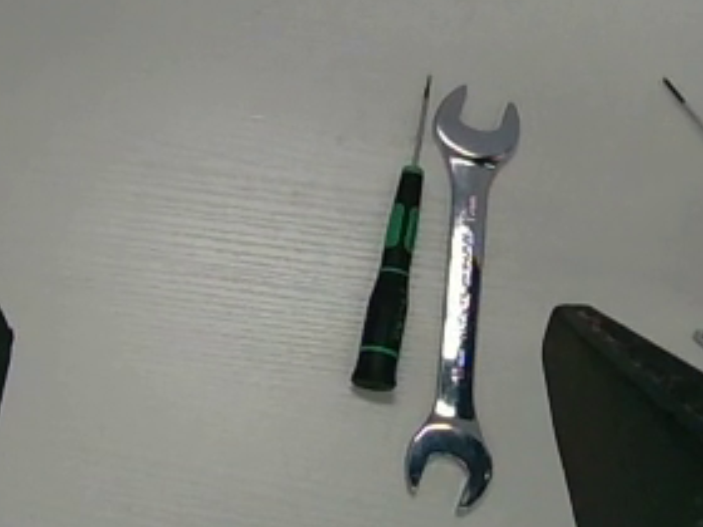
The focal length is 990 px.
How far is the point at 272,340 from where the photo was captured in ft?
1.33

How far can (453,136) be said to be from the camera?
1.421ft

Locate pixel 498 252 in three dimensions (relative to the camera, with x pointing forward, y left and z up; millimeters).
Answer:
(419, -62, 5)

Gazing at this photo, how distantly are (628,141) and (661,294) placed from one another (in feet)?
0.23

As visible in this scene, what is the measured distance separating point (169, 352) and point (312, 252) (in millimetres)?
73

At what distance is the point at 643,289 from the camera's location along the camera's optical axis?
41.6cm

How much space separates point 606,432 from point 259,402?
0.28 metres

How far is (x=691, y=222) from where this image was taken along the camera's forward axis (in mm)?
426

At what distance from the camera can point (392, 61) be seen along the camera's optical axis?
44.5 centimetres

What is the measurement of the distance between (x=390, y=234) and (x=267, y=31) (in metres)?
0.12

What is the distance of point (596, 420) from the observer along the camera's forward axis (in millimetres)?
128

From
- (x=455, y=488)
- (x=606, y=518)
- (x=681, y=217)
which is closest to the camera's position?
(x=606, y=518)

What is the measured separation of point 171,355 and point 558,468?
0.16 metres

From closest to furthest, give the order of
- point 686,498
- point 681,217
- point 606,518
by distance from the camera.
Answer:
point 686,498, point 606,518, point 681,217

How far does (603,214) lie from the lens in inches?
16.76

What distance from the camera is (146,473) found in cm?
38.7

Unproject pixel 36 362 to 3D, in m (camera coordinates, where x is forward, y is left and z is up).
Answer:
(0.399, 0.129, -0.040)

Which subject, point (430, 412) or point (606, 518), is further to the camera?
point (430, 412)

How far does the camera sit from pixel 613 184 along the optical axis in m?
0.43

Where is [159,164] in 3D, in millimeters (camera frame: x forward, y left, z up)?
(427, 84, 44)

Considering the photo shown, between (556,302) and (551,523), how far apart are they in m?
0.09

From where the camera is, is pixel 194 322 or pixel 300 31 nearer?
pixel 194 322
